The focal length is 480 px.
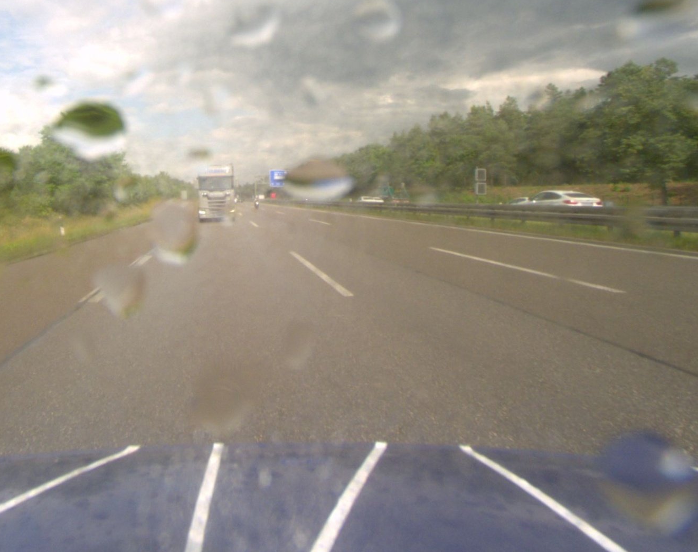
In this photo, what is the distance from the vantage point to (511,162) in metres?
84.1

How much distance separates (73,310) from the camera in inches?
263

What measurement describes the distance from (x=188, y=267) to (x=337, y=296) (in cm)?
449

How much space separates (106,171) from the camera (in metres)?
39.4

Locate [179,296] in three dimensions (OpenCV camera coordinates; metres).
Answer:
(-2.90, 0.39, 7.86)

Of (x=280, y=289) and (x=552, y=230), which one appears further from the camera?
(x=552, y=230)

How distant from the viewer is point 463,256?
1305 cm

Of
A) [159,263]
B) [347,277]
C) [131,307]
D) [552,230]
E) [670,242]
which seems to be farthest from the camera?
[552,230]

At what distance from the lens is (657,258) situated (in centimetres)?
1287

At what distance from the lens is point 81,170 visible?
37.1 metres

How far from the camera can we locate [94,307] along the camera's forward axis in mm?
6886

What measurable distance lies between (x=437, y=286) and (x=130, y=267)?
23.0ft

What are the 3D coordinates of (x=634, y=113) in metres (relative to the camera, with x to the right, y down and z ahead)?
(29.09, -17.78, 59.31)

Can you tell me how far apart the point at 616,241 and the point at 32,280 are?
14.9 metres

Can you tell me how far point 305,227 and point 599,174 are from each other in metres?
74.6

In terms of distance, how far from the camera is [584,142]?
8828cm

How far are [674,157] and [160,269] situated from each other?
5815 cm

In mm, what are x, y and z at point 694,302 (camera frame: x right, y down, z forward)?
(4465, 250, 8207)

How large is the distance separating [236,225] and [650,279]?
20.1m

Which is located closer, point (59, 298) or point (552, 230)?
point (59, 298)

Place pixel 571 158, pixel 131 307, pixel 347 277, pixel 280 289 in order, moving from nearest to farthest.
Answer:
pixel 131 307, pixel 280 289, pixel 347 277, pixel 571 158

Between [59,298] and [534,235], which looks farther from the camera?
[534,235]

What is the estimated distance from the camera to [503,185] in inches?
3375
